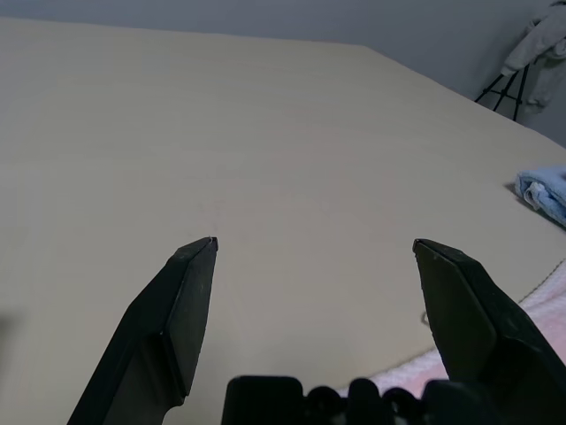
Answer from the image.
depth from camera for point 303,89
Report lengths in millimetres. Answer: It's about 645 millimetres away.
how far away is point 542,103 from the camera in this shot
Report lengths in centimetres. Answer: I'd estimate 219.5 centimetres.
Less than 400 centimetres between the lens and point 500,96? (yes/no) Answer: yes
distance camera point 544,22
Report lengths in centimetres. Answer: 183.2 centimetres, roughly.
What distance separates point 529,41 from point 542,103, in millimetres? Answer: My estimate is 493 millimetres.
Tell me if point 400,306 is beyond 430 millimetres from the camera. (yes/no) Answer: no
